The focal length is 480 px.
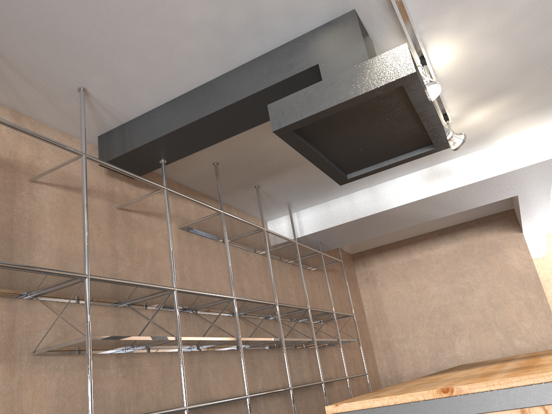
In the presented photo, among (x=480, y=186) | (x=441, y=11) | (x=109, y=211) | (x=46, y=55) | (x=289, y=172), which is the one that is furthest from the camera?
(x=480, y=186)

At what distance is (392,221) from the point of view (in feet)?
14.4

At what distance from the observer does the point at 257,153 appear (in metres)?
3.24

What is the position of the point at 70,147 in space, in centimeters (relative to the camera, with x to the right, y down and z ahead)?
(-90, -26, 211)

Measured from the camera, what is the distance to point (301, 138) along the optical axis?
1.96m

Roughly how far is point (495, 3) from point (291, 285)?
3086 millimetres

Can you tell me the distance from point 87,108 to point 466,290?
16.6ft

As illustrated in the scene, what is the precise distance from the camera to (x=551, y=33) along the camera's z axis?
2517mm

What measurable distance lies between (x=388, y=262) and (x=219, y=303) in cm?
396

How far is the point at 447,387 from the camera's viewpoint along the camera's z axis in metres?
1.35

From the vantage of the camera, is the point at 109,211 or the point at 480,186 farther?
the point at 480,186

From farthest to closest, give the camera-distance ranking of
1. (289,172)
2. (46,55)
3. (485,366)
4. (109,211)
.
(289,172) > (109,211) > (485,366) > (46,55)

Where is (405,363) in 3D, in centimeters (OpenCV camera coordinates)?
(164, 199, 606)

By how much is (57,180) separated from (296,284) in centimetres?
278

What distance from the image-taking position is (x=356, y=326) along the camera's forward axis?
4.81 m

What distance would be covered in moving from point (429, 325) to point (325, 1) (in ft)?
16.3

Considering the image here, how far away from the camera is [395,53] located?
1.69 metres

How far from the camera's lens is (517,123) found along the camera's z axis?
346cm

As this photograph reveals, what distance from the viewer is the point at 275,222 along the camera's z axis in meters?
4.54

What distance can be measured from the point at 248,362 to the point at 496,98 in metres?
2.50

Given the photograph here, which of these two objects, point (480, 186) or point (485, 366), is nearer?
point (485, 366)

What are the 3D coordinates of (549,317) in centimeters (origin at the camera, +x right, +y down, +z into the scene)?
(312, 127, 545)

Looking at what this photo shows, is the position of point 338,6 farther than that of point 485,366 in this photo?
No
